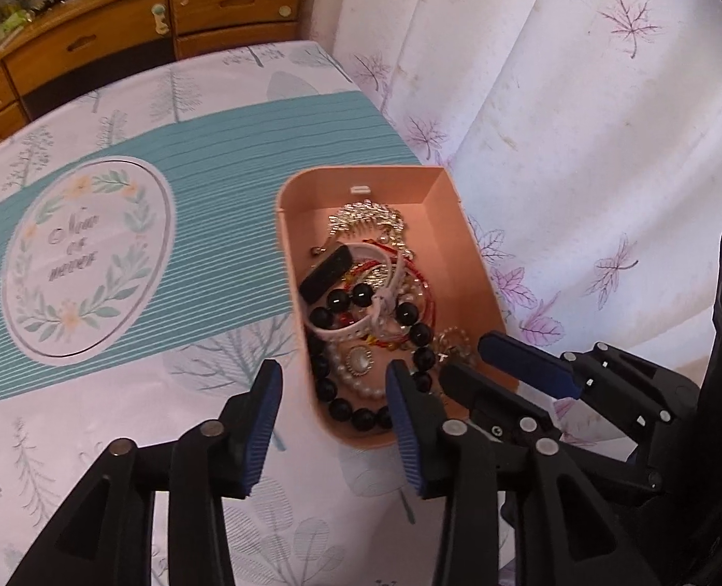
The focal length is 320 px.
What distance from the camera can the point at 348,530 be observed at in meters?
0.164

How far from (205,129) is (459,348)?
30.2 centimetres

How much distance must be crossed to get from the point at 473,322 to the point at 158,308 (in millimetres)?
225

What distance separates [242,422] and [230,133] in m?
0.279

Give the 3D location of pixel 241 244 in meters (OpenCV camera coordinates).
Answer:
(-0.088, -0.036, 0.221)

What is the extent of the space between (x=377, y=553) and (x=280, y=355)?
0.155m

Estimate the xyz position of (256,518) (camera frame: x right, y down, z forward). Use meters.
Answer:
(-0.062, 0.142, 0.155)

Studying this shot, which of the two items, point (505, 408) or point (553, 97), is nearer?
point (505, 408)

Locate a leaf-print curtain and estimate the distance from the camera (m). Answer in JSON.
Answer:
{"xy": [577, 111], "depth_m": 0.212}

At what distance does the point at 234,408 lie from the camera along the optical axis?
0.281 feet

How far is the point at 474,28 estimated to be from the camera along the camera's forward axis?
0.285 metres

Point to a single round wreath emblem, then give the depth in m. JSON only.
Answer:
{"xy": [87, 261], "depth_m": 0.183}

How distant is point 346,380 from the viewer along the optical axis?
0.643ft

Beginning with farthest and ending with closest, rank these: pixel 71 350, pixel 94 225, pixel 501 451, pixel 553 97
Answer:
pixel 553 97, pixel 94 225, pixel 71 350, pixel 501 451

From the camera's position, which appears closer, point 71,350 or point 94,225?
point 71,350

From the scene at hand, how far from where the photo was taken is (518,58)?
0.228 metres

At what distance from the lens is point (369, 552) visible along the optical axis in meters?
0.160

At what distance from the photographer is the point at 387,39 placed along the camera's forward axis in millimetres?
455

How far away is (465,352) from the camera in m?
0.221
